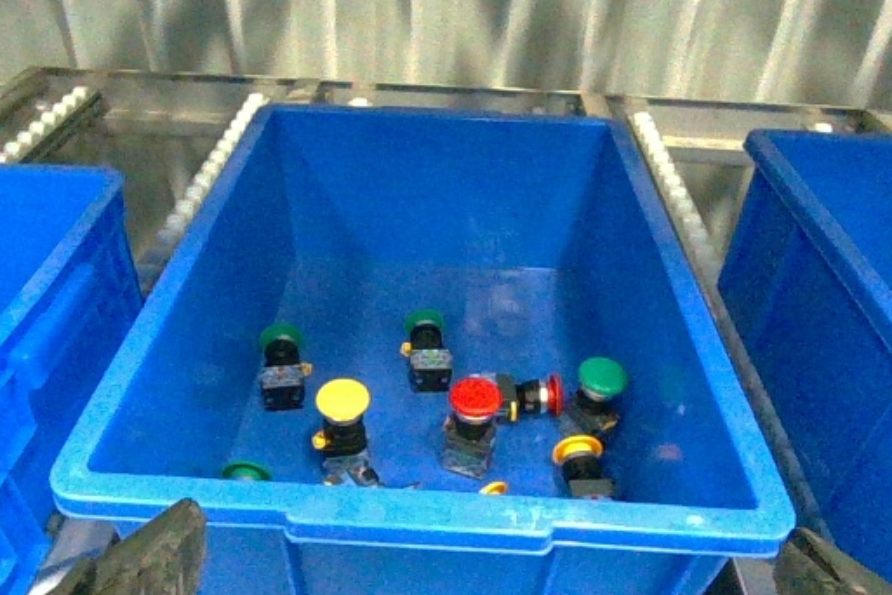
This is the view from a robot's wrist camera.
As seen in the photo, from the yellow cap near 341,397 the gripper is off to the right.
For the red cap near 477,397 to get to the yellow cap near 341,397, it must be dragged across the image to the left.
